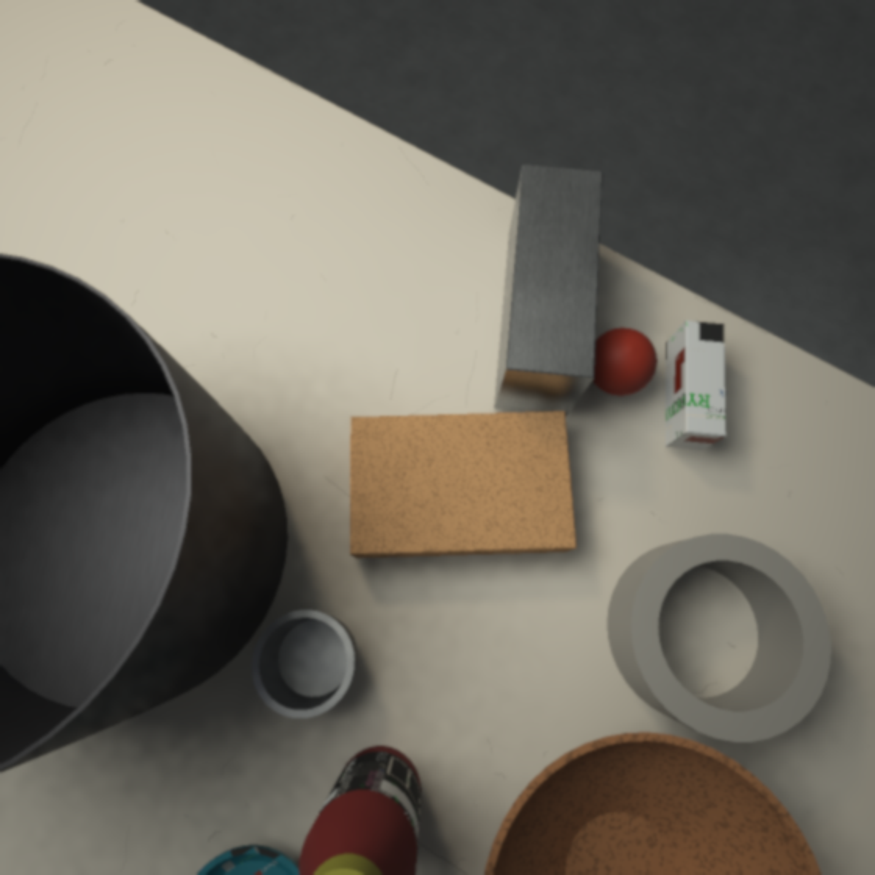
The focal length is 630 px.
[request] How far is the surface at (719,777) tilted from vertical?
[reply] approximately 33°
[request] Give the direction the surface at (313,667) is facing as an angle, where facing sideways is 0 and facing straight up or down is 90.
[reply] approximately 90°
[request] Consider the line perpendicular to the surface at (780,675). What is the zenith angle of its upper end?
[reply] approximately 90°
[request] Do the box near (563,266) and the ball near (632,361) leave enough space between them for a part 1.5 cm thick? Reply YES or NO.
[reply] NO
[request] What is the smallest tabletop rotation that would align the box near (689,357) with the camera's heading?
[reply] approximately 5°
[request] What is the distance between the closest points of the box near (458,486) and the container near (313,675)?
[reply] approximately 3.4 cm
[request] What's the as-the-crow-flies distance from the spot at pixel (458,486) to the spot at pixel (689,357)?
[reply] approximately 16.2 cm
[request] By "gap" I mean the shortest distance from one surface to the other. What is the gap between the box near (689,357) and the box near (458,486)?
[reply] approximately 6.9 cm
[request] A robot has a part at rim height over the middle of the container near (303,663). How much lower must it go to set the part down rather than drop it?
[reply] approximately 3.4 cm
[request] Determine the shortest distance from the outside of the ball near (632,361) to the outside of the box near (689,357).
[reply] approximately 1.4 cm
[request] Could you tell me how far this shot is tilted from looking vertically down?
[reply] approximately 15°
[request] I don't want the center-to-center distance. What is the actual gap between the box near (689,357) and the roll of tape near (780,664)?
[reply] approximately 5.9 cm
